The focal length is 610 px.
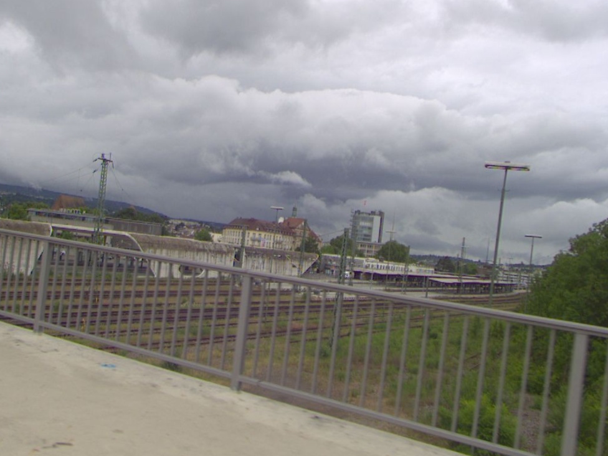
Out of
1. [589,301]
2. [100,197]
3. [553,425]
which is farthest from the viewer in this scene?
[100,197]

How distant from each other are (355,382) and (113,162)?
4132cm

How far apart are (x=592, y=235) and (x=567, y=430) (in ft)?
164

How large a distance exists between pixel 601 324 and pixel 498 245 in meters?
33.8

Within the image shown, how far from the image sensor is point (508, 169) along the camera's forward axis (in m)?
24.0

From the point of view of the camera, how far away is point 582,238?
257 ft

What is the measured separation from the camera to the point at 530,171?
2380 cm

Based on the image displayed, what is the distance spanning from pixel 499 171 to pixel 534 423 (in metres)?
21.2

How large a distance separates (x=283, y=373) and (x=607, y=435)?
2042 centimetres

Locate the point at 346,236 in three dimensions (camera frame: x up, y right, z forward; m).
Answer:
(-0.76, 3.77, 57.45)

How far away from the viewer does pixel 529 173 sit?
23.8 m

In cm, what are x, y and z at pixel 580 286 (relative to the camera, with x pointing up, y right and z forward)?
(-477, 2288, 5353)

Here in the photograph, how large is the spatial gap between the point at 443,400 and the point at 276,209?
35.8 meters

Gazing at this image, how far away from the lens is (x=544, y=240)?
208 ft

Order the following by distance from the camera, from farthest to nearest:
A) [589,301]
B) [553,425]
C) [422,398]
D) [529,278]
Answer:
[529,278] > [589,301] > [422,398] > [553,425]

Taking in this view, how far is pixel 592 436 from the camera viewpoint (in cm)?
3549

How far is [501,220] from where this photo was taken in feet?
79.5

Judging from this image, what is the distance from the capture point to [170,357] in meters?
39.4

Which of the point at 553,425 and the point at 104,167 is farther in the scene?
the point at 104,167

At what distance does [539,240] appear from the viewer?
207ft

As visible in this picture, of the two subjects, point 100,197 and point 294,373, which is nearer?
point 294,373

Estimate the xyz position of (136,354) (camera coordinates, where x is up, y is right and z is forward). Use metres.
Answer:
(-9.06, -12.60, 44.70)

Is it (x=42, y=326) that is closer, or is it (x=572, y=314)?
(x=42, y=326)
